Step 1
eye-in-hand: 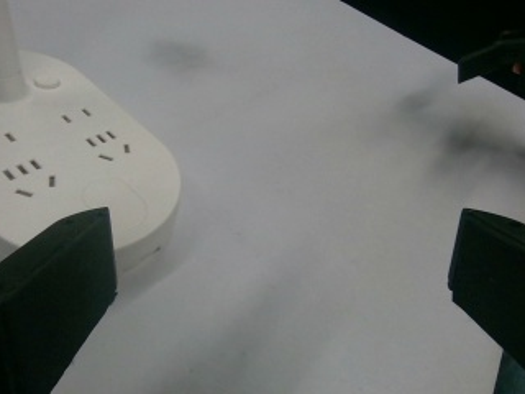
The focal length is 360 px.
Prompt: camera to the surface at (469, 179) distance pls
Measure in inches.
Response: I'd say 13.6 inches.

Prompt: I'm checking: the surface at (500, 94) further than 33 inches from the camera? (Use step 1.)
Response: No

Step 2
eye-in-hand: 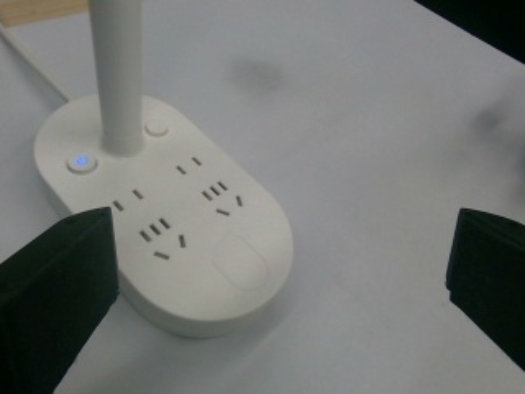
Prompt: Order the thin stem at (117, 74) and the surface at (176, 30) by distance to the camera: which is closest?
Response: The thin stem at (117, 74), it seems.

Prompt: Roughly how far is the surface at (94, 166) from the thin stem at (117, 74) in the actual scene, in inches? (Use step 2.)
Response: 2.3 inches

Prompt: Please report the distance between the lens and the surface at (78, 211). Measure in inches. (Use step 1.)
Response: Maybe 6.4 inches.

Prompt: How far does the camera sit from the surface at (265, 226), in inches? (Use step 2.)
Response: Its depth is about 8.2 inches.

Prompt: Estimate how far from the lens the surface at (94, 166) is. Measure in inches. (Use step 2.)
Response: Its depth is about 7.8 inches.

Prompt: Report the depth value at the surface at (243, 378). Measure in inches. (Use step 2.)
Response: I'd say 7.3 inches.

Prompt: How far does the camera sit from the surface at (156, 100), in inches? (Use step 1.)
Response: Somewhere near 11.2 inches.

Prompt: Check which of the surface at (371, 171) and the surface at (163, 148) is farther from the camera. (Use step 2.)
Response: The surface at (371, 171), I'd say.

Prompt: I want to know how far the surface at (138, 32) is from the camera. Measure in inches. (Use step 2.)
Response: Its depth is about 6.2 inches.

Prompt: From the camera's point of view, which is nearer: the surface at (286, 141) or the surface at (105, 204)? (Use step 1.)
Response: The surface at (105, 204) is closer to the camera.

